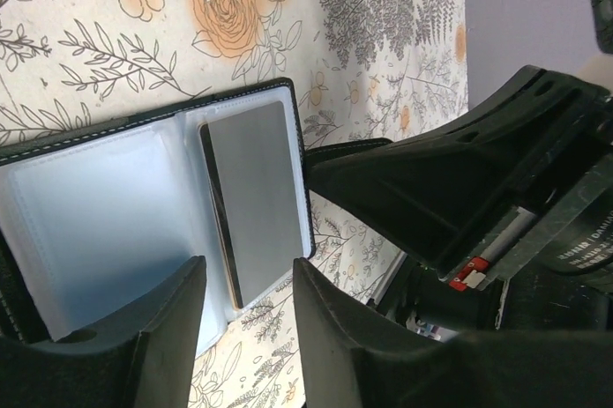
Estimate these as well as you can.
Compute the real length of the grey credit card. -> My estimate is 8.4 cm.
